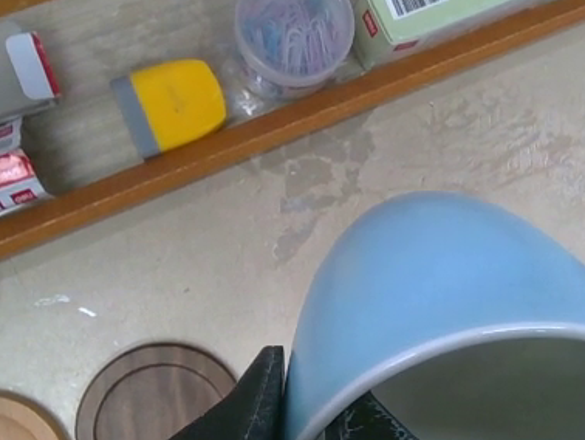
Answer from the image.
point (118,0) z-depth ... 354 mm
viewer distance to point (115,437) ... 318 mm
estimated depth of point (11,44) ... 318 mm
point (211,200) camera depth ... 345 mm
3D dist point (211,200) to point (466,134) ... 159 mm
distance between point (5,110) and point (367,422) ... 300 mm
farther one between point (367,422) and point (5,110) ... Point (5,110)
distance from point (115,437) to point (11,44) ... 207 mm
